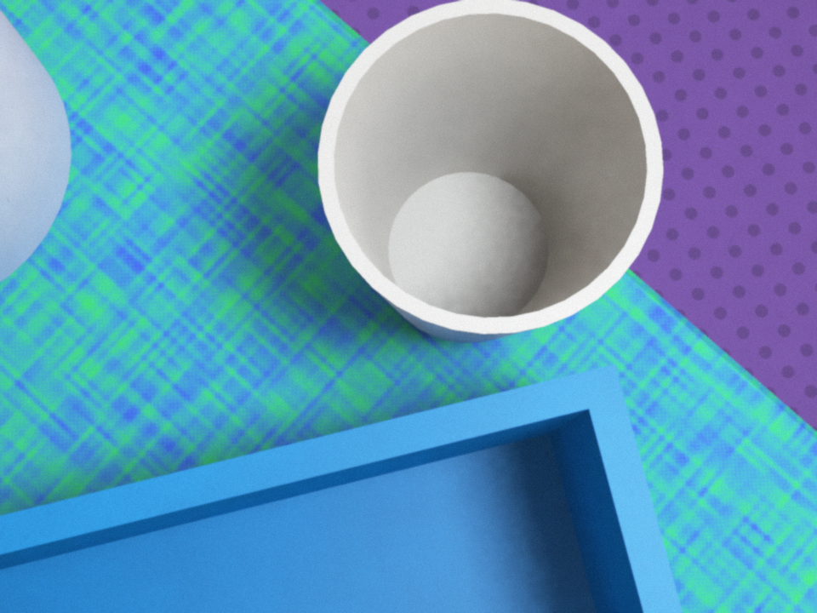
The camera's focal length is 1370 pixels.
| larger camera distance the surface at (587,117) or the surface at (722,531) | The surface at (722,531). |
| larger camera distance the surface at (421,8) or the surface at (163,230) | The surface at (421,8). |
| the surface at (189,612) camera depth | 33.1 cm. |
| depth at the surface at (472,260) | 34.5 cm. |
